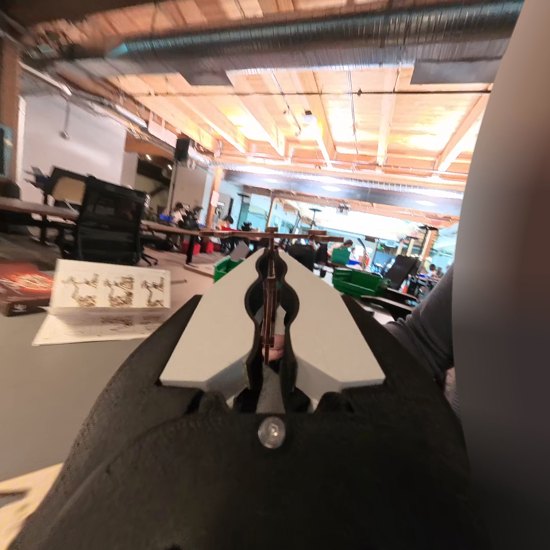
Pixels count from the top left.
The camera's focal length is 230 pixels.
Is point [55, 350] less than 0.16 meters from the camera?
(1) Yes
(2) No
(2) No

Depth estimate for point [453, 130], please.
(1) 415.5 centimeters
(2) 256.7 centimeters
(1) 415.5 centimeters

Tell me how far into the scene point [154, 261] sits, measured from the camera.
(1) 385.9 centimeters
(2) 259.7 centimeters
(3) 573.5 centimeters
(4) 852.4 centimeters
(1) 385.9 centimeters

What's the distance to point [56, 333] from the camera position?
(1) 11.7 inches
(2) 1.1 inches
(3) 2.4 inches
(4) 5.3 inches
(1) 11.7 inches

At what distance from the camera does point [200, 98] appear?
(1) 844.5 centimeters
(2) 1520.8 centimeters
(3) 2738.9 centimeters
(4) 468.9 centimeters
(4) 468.9 centimeters

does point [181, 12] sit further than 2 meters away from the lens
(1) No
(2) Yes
(2) Yes

